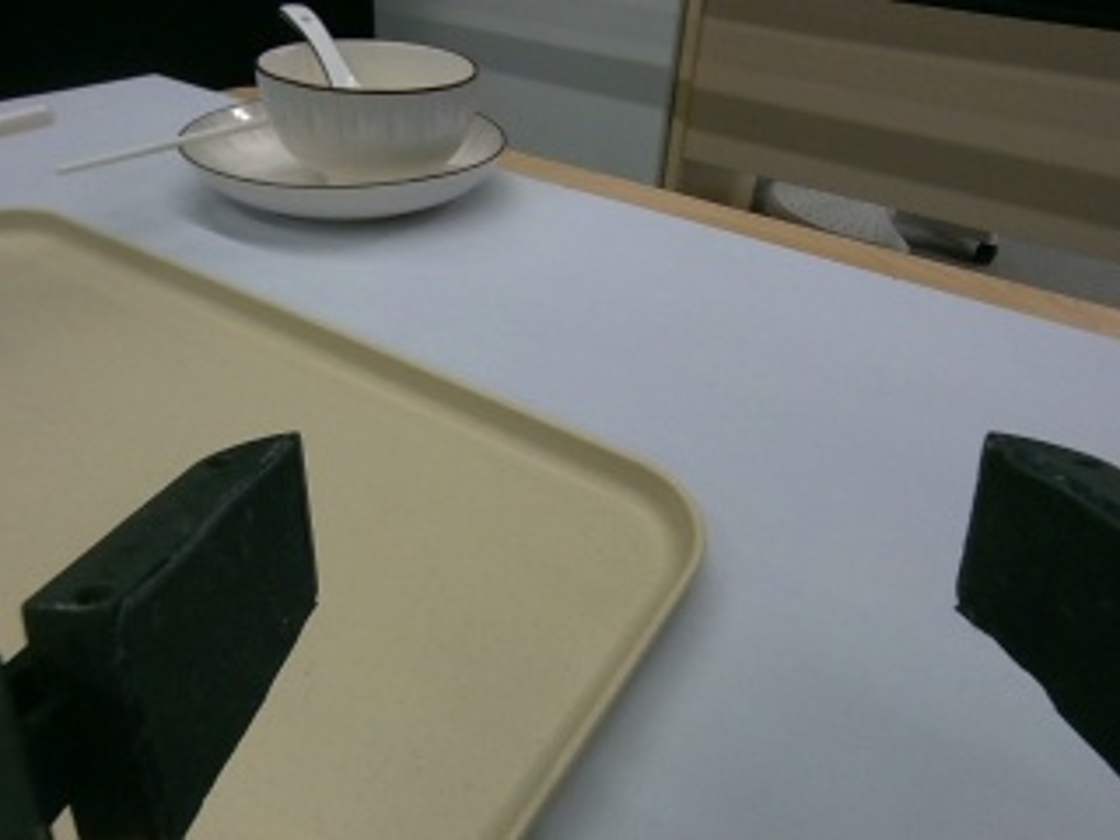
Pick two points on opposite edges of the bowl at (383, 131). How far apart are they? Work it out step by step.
True size ≈ 10.1 cm
Edge pixels: (267, 108), (474, 108)
Apparent size = 474 - 267 = 207 px
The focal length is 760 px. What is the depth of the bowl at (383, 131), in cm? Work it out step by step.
Depth = focal length × true size / apparent size = 760 × 10.1 / 207 = 37.1 cm
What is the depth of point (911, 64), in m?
1.190
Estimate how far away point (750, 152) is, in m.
1.411
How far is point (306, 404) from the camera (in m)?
0.267
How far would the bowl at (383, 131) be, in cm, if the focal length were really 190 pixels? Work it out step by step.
Depth = focal length × true size / apparent size = 190 × 10.1 / 207 = 9.3 cm
